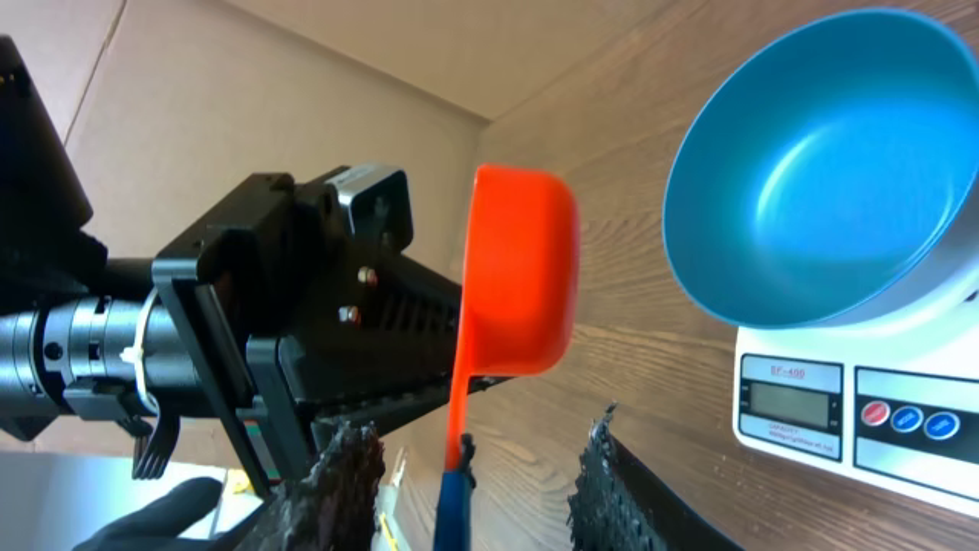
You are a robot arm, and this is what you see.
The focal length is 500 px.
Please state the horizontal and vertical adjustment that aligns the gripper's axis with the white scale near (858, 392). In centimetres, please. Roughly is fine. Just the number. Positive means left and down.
-21, 10
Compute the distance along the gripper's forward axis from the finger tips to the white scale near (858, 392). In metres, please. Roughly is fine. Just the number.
0.15
